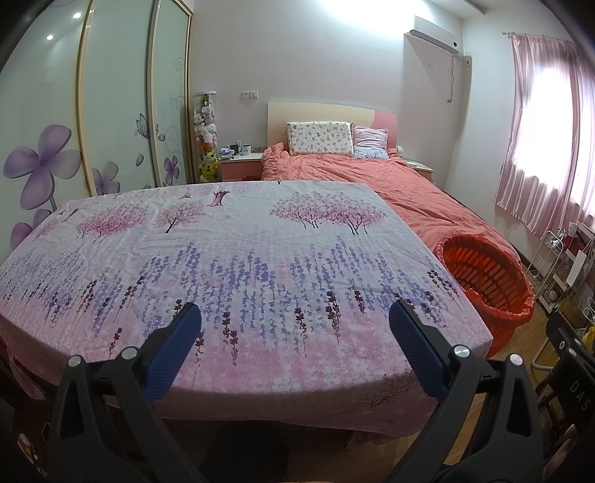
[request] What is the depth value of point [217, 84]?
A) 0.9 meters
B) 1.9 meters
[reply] B)
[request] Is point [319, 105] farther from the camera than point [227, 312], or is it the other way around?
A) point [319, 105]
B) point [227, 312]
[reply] A)
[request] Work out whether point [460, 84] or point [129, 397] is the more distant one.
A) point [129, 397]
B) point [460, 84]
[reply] B)
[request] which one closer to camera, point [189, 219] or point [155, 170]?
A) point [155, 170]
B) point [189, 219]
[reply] B)
